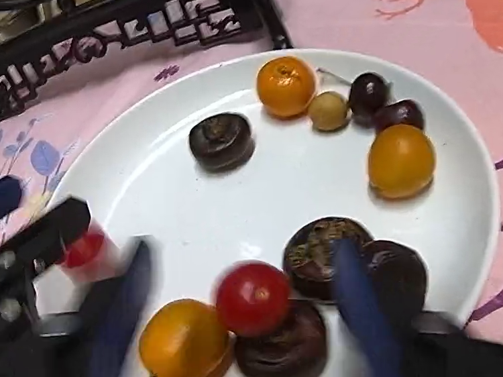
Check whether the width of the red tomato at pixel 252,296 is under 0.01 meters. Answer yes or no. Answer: No
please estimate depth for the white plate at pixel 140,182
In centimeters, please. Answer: 27.3 centimeters
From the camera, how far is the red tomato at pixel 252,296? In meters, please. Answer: 0.135 meters
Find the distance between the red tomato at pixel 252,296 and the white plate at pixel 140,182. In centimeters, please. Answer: 15.9 centimeters
